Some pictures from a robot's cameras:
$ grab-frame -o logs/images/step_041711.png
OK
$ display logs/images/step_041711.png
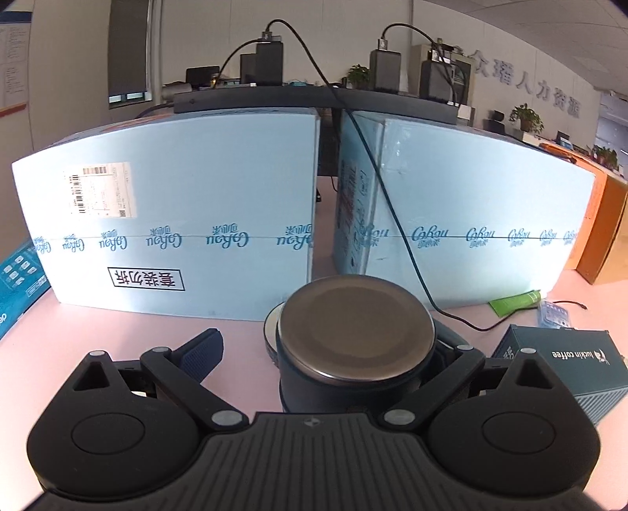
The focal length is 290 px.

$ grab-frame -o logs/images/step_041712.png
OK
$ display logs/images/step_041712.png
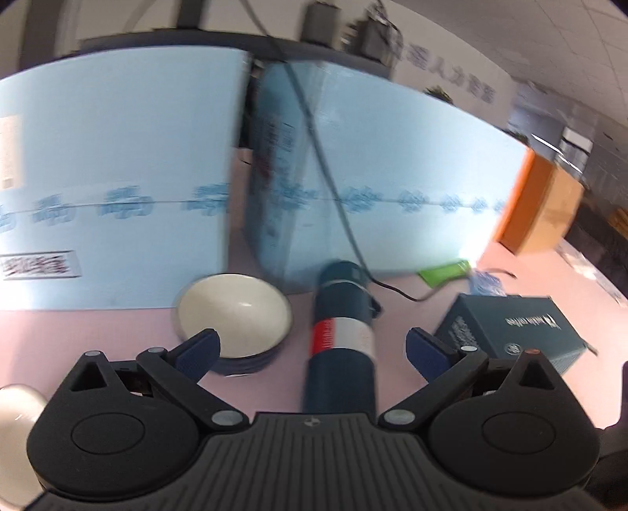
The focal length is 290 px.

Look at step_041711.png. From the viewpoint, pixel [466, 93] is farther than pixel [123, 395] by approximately 114.3 inches.
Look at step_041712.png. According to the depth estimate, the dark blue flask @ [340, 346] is 9.6 inches from the camera.
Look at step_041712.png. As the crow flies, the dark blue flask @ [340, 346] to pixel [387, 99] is 9.3 inches.
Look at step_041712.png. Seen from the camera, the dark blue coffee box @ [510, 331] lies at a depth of 9.9 inches.
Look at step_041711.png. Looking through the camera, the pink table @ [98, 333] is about 13.8 inches away.
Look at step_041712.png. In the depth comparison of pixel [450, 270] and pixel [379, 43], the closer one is pixel [379, 43].
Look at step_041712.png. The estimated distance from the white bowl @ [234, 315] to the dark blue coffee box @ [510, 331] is 11.6 inches.
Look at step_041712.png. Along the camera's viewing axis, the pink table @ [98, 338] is 9.8 inches out.
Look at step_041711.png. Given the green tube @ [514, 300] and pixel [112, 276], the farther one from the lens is the green tube @ [514, 300].
